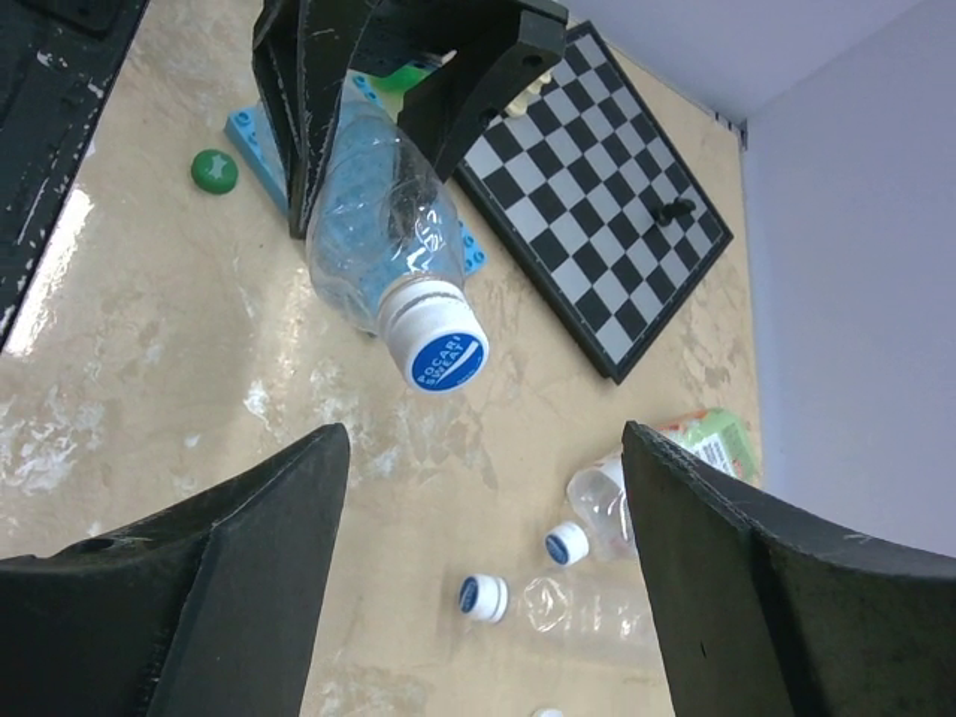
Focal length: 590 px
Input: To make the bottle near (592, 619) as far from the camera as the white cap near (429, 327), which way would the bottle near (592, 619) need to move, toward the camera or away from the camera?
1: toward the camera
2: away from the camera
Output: 1
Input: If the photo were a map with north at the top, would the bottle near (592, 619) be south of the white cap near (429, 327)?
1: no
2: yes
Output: 2
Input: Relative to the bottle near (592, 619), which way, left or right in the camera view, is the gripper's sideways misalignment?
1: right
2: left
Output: 2
